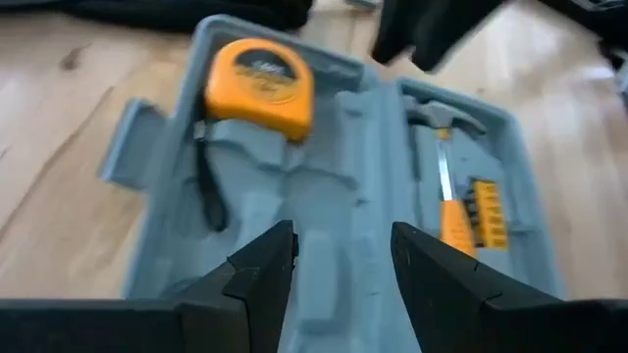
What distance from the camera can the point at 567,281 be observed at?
250 millimetres

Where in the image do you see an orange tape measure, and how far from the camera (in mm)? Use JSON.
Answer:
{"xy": [257, 87], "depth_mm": 186}

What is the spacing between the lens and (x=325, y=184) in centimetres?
20.4

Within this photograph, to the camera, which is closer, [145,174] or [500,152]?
[145,174]

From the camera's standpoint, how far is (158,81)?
199 mm

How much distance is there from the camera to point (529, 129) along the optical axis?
31.8 centimetres

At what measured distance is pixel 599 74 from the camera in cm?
42.7

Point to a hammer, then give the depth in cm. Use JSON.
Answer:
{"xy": [443, 117], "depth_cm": 24.5}

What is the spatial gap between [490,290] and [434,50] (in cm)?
10.1

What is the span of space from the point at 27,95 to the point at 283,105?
0.137 meters

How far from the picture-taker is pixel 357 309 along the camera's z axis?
17.8cm

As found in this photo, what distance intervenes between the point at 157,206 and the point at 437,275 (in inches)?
5.22

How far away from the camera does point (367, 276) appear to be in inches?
7.18

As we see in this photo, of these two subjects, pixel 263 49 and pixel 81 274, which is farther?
pixel 263 49

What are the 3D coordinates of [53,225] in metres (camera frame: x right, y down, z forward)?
(-0.126, 0.022, 0.150)

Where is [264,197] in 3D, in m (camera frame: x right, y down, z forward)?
(-0.029, 0.010, 0.180)

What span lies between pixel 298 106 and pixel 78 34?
5.61 inches

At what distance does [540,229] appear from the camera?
231 mm
